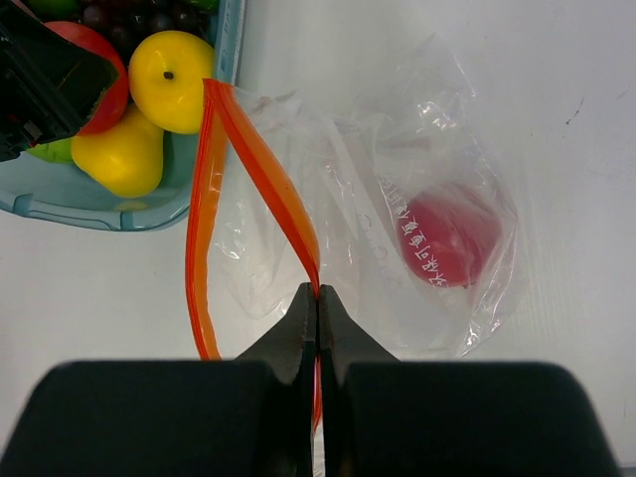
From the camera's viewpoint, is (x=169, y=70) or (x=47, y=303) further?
(x=47, y=303)

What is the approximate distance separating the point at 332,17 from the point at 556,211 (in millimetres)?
256

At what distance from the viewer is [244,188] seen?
14.38 inches

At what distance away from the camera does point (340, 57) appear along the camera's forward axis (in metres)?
0.344

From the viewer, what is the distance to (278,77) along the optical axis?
1.165ft

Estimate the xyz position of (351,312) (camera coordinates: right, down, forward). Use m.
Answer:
(0.026, 0.063, 0.352)

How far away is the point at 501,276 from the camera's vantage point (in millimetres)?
335

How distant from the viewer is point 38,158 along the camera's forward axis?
366 mm

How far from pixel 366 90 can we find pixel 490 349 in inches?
9.97

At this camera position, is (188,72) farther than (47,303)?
No

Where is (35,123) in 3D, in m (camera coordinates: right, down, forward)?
(-0.162, -0.067, 0.217)

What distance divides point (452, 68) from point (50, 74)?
0.293m

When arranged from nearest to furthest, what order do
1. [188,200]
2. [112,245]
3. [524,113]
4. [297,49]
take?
1. [188,200]
2. [524,113]
3. [297,49]
4. [112,245]

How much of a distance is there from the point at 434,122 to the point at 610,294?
20.6cm

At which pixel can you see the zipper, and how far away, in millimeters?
(263, 164), 134 millimeters

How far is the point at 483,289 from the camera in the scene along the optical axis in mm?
336

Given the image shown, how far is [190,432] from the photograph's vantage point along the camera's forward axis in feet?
0.100

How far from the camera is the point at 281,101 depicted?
355 millimetres
